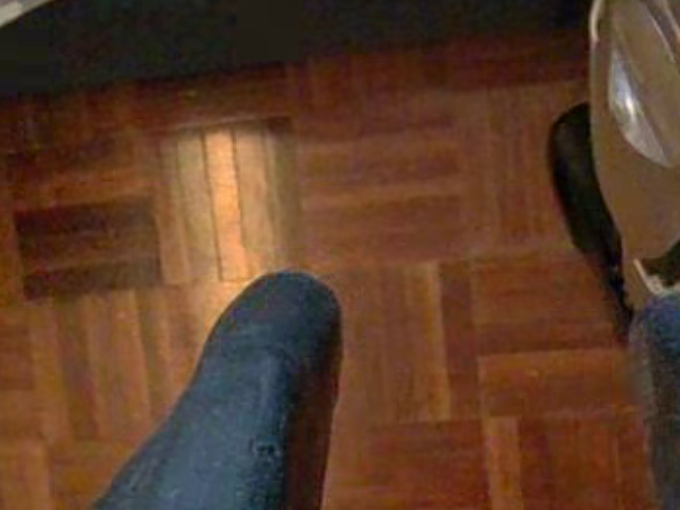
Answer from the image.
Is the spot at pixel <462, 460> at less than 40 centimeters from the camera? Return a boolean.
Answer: false
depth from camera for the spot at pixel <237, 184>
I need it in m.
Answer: It's roughly 0.682 meters from the lens.
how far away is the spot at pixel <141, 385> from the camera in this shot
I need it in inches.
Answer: Roughly 28.2 inches from the viewpoint.
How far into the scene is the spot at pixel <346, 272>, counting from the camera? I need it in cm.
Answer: The camera is 66.8 centimeters from the spot at pixel <346, 272>.
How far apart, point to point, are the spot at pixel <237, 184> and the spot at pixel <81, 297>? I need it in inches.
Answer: Estimated: 6.9 inches.
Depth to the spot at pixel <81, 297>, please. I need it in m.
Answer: That's 0.722 meters.
